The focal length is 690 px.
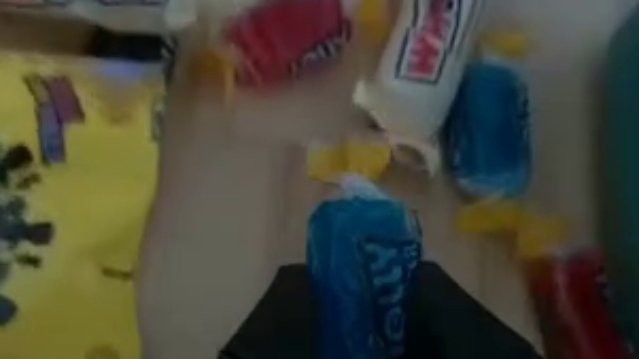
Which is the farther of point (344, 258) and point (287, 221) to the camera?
point (287, 221)

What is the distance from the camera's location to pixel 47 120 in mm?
124

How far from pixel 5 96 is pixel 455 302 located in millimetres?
87

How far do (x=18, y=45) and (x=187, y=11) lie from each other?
0.038 m

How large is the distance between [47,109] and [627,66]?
133 mm

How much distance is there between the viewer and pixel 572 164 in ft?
0.581

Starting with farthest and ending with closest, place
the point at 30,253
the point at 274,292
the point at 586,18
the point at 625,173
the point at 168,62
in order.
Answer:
the point at 586,18 > the point at 625,173 > the point at 168,62 > the point at 30,253 > the point at 274,292

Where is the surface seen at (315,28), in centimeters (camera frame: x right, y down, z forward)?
(-0.1, -3.4, 15.5)

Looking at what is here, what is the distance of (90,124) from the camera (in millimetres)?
127

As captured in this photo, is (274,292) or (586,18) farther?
(586,18)

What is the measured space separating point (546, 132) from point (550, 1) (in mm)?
41

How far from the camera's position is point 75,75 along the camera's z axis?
5.09 inches

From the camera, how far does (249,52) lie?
0.490ft

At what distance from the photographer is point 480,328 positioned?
0.083 meters

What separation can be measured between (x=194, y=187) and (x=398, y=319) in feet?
0.211

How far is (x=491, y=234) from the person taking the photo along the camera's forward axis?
16.1cm

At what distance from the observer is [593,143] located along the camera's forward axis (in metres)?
0.182

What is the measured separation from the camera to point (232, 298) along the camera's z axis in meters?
0.139

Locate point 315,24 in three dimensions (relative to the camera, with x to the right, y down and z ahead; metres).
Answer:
(-0.001, -0.035, 0.155)

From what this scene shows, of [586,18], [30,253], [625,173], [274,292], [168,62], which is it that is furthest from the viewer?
[586,18]

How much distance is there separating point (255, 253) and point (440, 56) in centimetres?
5.9

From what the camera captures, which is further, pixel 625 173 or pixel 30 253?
pixel 625 173

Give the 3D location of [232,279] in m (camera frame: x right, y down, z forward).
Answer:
(-0.018, 0.020, 0.140)
